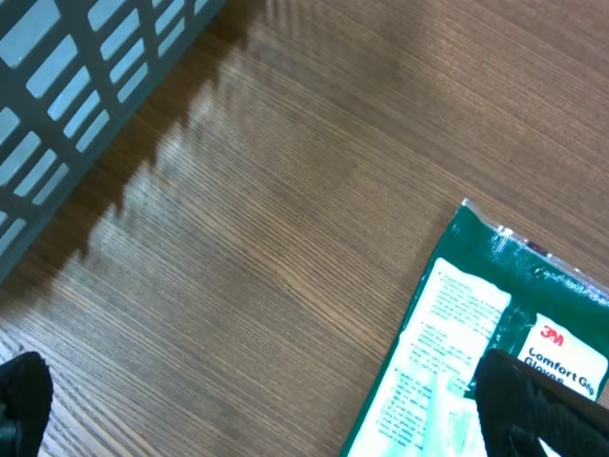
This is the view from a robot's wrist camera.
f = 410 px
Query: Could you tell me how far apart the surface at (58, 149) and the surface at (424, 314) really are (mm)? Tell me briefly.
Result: Looks like 231 mm.
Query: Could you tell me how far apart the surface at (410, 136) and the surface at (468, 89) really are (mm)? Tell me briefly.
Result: Looks like 64 mm.
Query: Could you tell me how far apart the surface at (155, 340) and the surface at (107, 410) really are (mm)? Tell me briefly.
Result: Looks like 49 mm.
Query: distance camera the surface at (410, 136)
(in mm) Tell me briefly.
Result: Roughly 308 mm.
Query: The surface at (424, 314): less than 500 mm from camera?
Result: yes
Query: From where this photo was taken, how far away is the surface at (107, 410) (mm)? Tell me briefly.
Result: 236 mm.
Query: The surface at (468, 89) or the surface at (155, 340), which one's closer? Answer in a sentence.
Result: The surface at (155, 340) is closest.
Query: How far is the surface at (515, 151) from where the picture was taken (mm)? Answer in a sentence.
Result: The surface at (515, 151) sits about 318 mm away.
